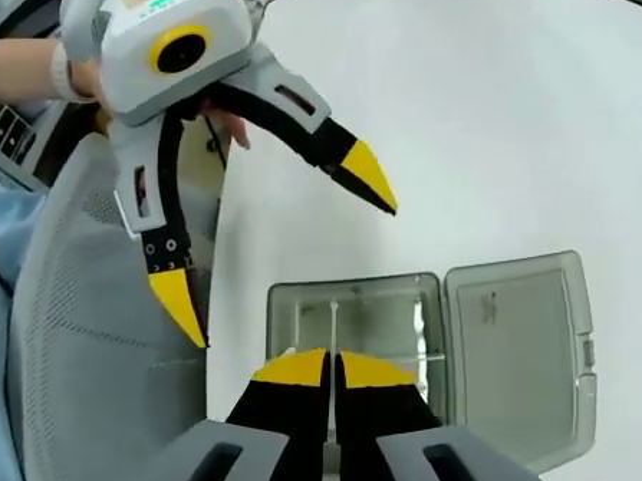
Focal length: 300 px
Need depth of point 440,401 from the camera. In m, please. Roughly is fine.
0.17m
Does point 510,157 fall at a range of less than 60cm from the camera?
Yep
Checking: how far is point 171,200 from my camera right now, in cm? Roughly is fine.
15cm
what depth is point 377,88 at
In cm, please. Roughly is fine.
31cm
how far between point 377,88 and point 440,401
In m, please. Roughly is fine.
0.31m
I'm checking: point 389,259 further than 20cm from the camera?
Yep
